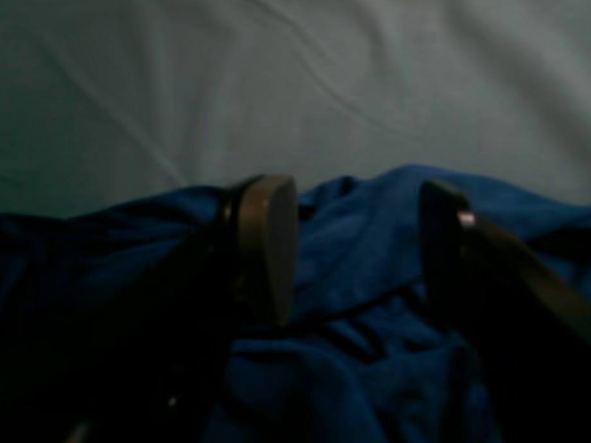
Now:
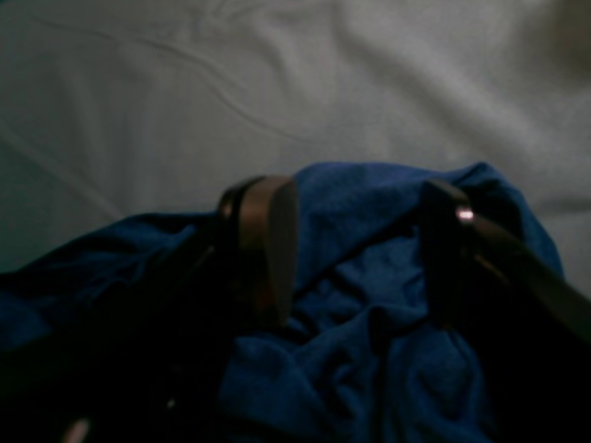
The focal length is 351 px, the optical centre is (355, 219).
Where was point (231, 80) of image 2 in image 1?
[320, 49]
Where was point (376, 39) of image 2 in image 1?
[496, 26]
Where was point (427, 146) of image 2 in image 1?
[540, 165]
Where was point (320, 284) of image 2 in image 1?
[391, 300]
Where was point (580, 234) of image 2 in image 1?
out of view
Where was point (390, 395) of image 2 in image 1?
out of view
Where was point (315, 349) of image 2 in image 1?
[385, 378]
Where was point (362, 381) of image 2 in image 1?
[436, 428]
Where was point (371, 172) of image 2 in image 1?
[476, 186]
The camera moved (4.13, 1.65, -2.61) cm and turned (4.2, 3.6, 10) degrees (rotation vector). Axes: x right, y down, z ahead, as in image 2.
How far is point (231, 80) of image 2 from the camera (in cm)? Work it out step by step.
Same point in image 1: (320, 49)
Lens distortion: small
Corrected for the turn = (320, 49) rotated by (-4.2, -3.6, -10) degrees = (273, 88)
Parallax in x = 273 - 231 = 42 px
Pixels from centre = 273 - 355 = -82 px
Depth = (focal length * move right - pixels from centre * move ahead) / parallax = (351 * 4.13 - (-82) * (-2.61)) / 42 = (1449.63 - 214.02) / 42 = 1235.61 / 42 = 29.4 cm
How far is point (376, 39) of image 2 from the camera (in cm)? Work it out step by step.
Same point in image 1: (496, 26)
Lens distortion: small
Corrected for the turn = (496, 26) rotated by (-4.2, -3.6, -10) degrees = (435, 43)
Parallax in x = 435 - 376 = 59 px
Pixels from centre = 435 - 355 = 80 px
Depth = (focal length * move right - pixels from centre * move ahead) / parallax = (351 * 4.13 - 80 * (-2.61)) / 59 = (1449.63 - (-208.8)) / 59 = 1658.43 / 59 = 28.1 cm
